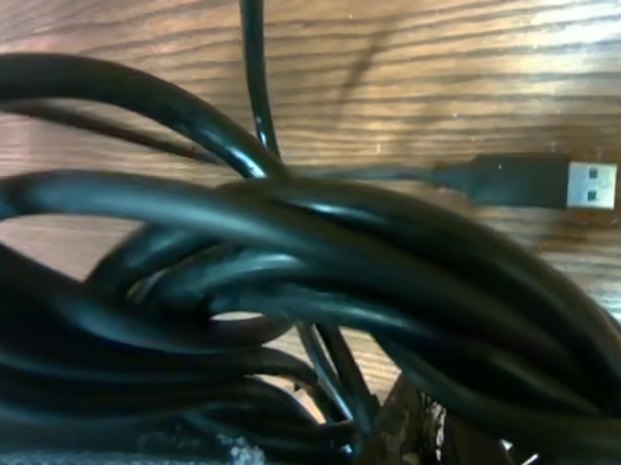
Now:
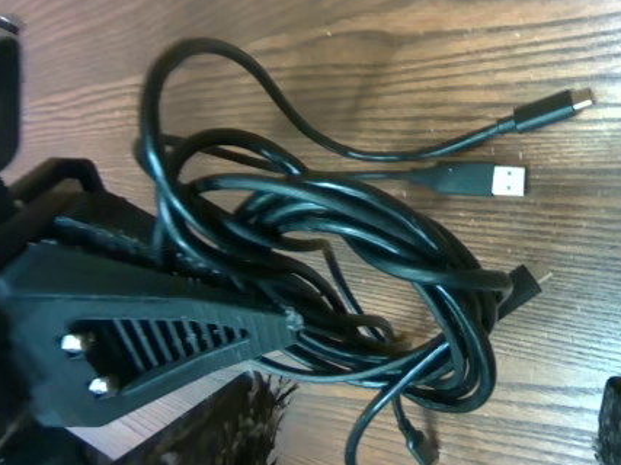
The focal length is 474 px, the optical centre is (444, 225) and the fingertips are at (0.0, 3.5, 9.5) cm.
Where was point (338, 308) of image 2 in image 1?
[331, 413]
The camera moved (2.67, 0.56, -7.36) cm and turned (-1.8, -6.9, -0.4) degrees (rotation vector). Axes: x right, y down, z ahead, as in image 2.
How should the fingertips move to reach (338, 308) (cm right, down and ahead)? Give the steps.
Same point in image 1: (331, 413)
Lens distortion: small
Corrected for the turn = (331, 413) rotated by (1.8, 6.9, 0.4) degrees = (390, 392)
Disparity in y = 392 - 308 = 84 px
Pixels from centre = 392 - 225 = 167 px
Depth = (focal length × move down - pixels from centre × move ahead) / disparity = (474 × 0.56 - 167 × (-7.36)) / 84 = (265.44 - (-1229.12)) / 84 = 1494.56 / 84 = 17.8 cm
Right of the camera = (x - centre x) × depth / focal length = (338 - 444) × 17.8 / 474 = -4.0 cm
Down from the camera = (y - centre y) × depth / focal length = (308 - 225) × 17.8 / 474 = 3.1 cm
From the fingertips = (right, down, depth) - fingertips = (-4.0, 3.1, 17.8) - (0.0, 3.5, 9.5) = (-4.0, -0.4, 8.3) cm
Is that point where the fingertips would close? no
